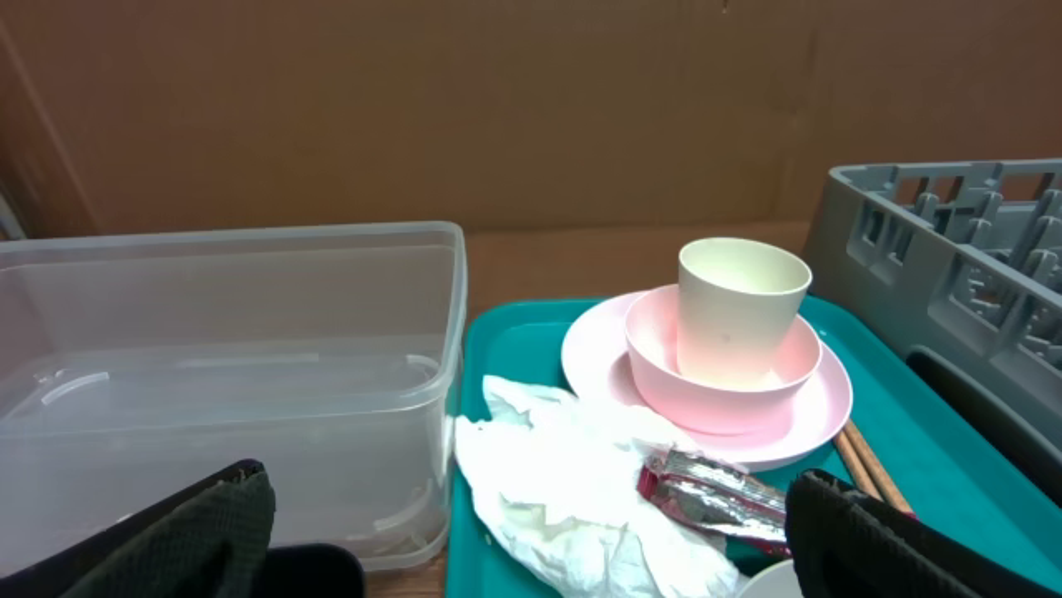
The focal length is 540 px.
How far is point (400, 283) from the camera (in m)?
0.38
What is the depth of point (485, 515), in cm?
26.6
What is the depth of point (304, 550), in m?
0.23
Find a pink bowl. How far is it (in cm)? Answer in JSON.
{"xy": [709, 409], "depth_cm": 30.4}
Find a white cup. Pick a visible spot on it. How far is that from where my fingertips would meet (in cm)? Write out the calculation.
Where the fingertips would meet: at (527, 491), depth ≈ 9.5 cm
White cup: at (742, 276), depth ≈ 34.4 cm
Ahead = object depth - fingertip depth = 34.4 - 9.5 = 24.9 cm
Right of the fingertips ≈ 13.5 cm
Down from the fingertips ≈ -4.9 cm
Distance = sqrt(ahead^2 + right^2 + down^2) = sqrt(24.9^2 + 13.5^2 + (-4.9)^2) = 28.7 cm
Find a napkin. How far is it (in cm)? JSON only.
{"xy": [551, 459], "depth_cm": 29.1}
